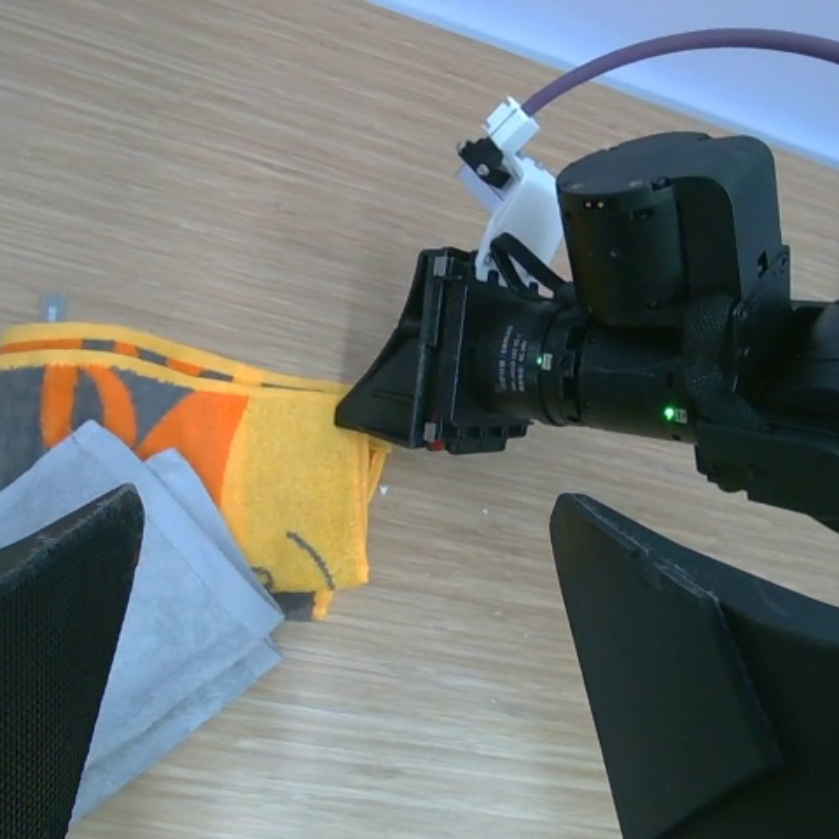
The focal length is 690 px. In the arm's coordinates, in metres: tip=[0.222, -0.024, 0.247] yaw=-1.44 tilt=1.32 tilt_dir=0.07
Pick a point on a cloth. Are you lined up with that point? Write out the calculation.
Cloth: at (201, 619)
Going straight down, the gripper lands at: (251, 637)
Offset right in the image ≈ -0.024 m
Offset up in the image ≈ 0.007 m
Image right, in the arm's axes = (cos(yaw), sin(yaw)) = (cos(-1.44), sin(-1.44)) = (0.130, -0.991)
Image up, in the arm's axes = (-sin(yaw), cos(yaw)) = (0.991, 0.130)
Move = offset right · image right + offset up · image up = -0.024 · (0.130, -0.991) + 0.007 · (0.991, 0.130) = (0.004, 0.025) m
New position = tip + move = (0.222, -0.024) + (0.004, 0.025) = (0.226, 0.001) m
Length of the move = √(0.004² + 0.025²) = 0.025 m
Lined up (within 0.02 m)? 0.025 ≥ 0.02, so no
